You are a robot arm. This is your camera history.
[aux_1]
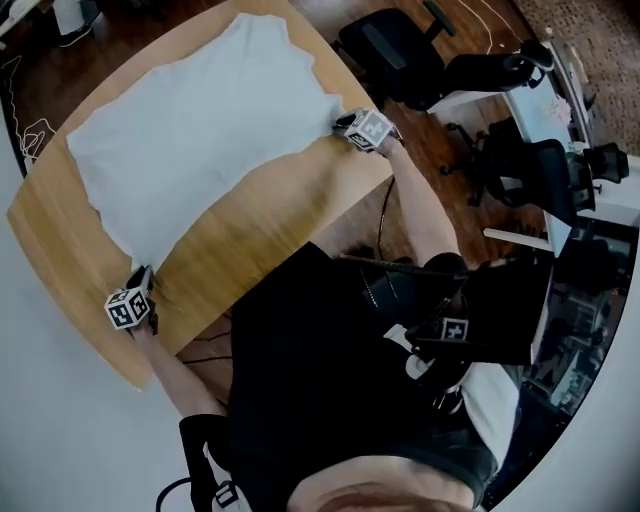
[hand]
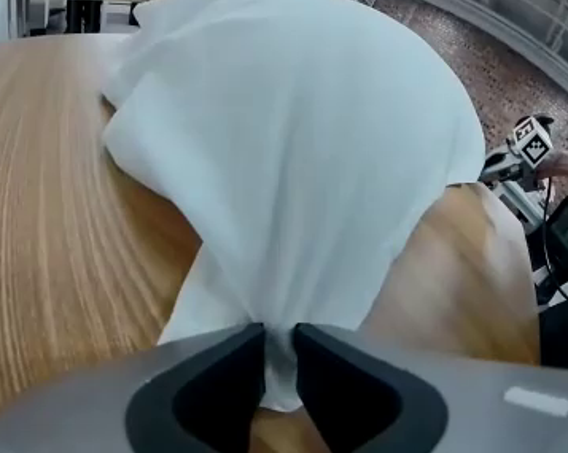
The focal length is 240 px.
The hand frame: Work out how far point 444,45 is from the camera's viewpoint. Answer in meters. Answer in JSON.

{"value_m": 3.26}

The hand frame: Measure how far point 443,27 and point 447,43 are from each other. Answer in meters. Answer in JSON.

{"value_m": 0.34}

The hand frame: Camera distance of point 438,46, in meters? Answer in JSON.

{"value_m": 3.34}

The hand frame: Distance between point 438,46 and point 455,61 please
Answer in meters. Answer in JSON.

{"value_m": 0.43}

